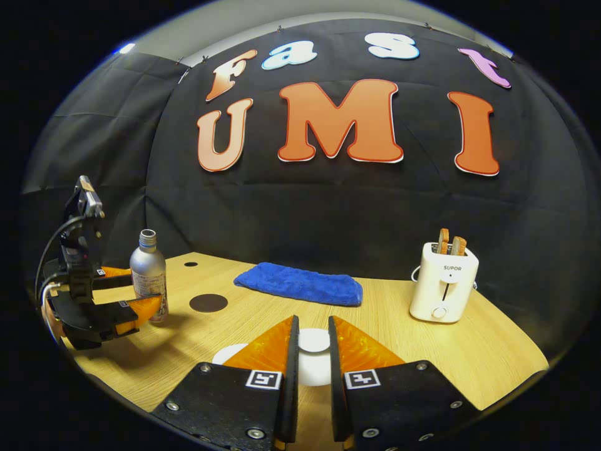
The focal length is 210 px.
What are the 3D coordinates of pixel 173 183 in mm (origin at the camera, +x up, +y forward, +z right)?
(250, 867, -660)

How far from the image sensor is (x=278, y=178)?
0.626 meters

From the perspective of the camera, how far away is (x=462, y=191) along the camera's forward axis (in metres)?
0.395

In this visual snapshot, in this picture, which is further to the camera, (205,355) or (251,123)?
(251,123)

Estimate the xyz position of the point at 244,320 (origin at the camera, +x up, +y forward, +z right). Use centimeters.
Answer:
(-22.4, 36.7, -12.0)

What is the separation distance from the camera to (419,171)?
1.457 feet

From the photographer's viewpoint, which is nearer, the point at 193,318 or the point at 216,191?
the point at 193,318

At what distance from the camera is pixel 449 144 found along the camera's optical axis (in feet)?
1.240

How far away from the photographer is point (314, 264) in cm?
63.8

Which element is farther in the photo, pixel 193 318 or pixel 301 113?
pixel 301 113

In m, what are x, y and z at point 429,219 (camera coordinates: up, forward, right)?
(0.021, 0.464, 0.346)

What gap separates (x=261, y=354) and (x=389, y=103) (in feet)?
2.103

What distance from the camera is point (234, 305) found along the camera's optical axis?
0.429m

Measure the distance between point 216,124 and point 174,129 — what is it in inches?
15.22

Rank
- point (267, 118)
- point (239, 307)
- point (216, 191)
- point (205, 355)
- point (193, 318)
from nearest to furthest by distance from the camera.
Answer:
point (205, 355)
point (193, 318)
point (239, 307)
point (267, 118)
point (216, 191)

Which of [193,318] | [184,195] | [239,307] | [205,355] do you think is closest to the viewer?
[205,355]

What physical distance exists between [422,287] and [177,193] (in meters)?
1.054

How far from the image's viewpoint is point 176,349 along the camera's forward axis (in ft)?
0.770

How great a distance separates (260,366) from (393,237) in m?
0.526

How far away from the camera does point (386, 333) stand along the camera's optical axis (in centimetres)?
30.4

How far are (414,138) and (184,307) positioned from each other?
29.77 inches

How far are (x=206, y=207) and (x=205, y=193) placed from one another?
66 mm

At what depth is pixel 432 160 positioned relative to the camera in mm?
416
